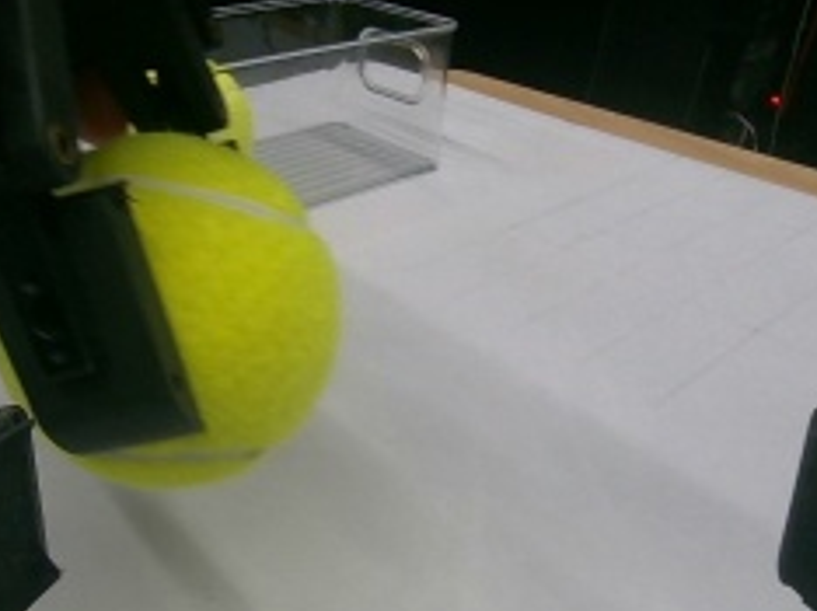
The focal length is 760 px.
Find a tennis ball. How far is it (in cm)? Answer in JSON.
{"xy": [232, 246], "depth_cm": 12.4}
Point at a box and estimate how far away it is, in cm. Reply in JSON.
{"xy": [336, 57], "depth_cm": 33.8}
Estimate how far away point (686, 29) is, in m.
1.29
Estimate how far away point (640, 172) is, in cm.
41.4
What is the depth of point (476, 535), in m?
0.20
